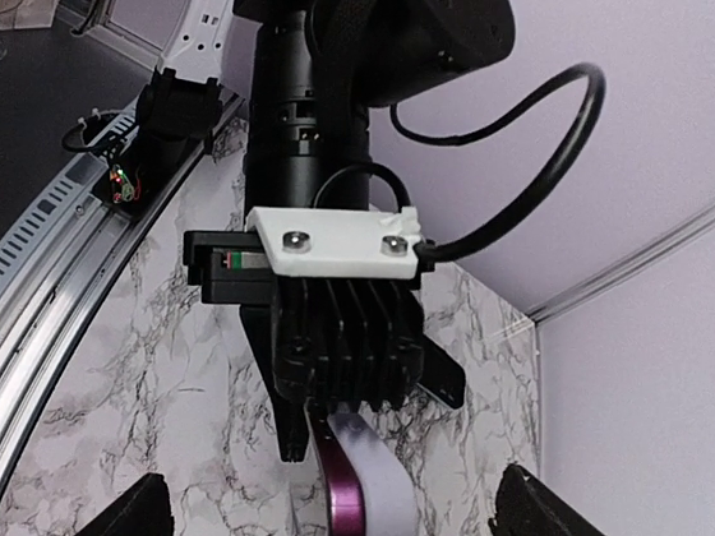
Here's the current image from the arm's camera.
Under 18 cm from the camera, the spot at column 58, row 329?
No
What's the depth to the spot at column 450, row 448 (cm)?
Approximately 57 cm
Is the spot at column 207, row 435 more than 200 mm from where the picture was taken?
Yes
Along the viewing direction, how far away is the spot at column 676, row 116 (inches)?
Approximately 22 in
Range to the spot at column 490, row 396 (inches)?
Approximately 27 in
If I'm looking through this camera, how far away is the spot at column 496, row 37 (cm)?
Approximately 13 cm
